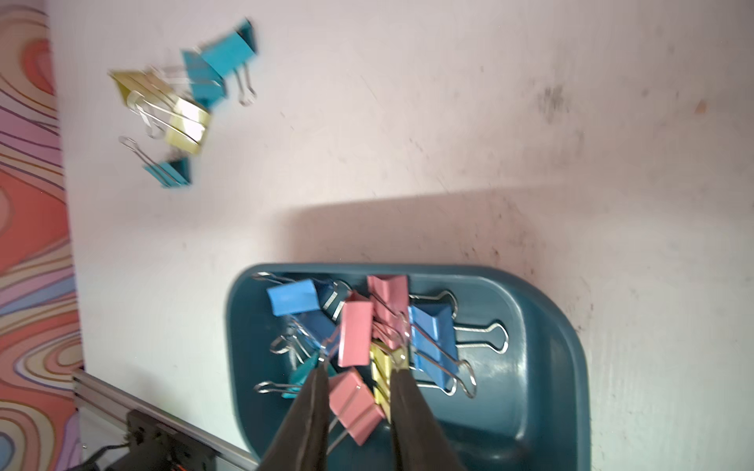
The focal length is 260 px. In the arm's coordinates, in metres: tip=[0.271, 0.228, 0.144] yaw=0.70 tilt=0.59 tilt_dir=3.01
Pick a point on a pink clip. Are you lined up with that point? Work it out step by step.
Pink clip: pixel (354, 403)
Spot straight below the gripper: (433, 296)
Error right in the picture ≈ -0.063 m
Error up in the picture ≈ -0.091 m
Picture right, in the arm's axes = (cos(yaw), sin(yaw)) = (cos(0.70), sin(0.70)) = (0.765, 0.644)
Picture up, in the arm's axes = (-sin(yaw), cos(yaw)) = (-0.644, 0.765)
Move = error right · picture right + error up · picture up = -0.063 · (0.765, 0.644) + (-0.091) · (-0.644, 0.765) = (0.010, -0.110) m
Goal = tip + move = (0.271, 0.228) + (0.010, -0.110) = (0.281, 0.118) m
Distance to move = √(0.010² + (-0.110)²) = 0.110 m
Lined up (within 0.02 m)? 0.110 ≥ 0.02, so no
